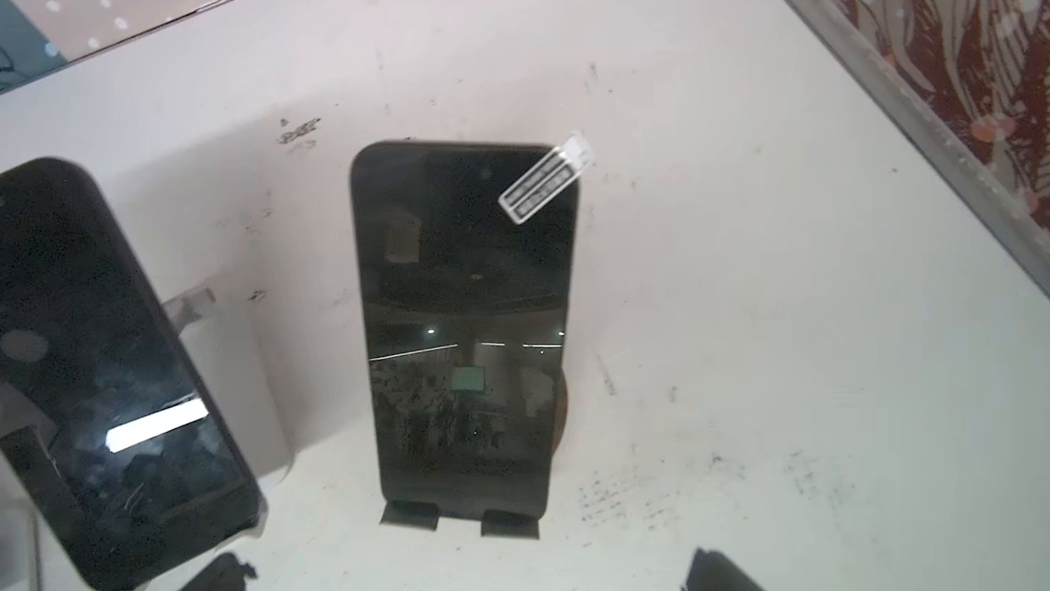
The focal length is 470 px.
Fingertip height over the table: 14.4cm
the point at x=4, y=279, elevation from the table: 11.5cm
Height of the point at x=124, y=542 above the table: 6.0cm
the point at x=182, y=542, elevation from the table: 5.6cm
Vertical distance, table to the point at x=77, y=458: 7.9cm
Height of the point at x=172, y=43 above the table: 0.0cm
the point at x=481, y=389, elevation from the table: 7.7cm
